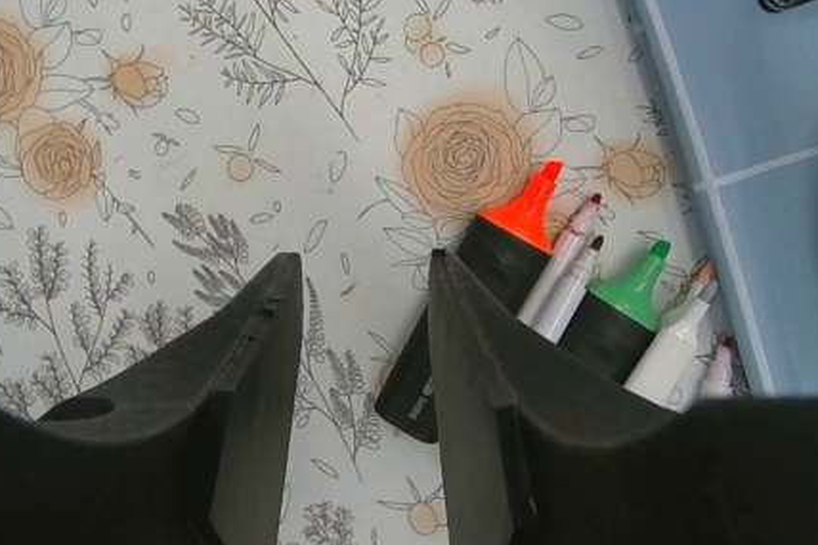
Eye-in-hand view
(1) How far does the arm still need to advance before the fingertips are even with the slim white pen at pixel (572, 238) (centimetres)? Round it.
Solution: The slim white pen at pixel (572, 238) is 6cm ahead.
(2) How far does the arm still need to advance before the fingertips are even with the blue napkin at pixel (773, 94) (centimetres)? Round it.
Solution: The blue napkin at pixel (773, 94) is 10cm ahead.
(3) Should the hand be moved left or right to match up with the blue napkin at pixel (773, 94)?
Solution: The blue napkin at pixel (773, 94)? right.
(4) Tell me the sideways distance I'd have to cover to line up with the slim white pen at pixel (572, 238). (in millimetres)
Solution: 66mm to the right, approximately.
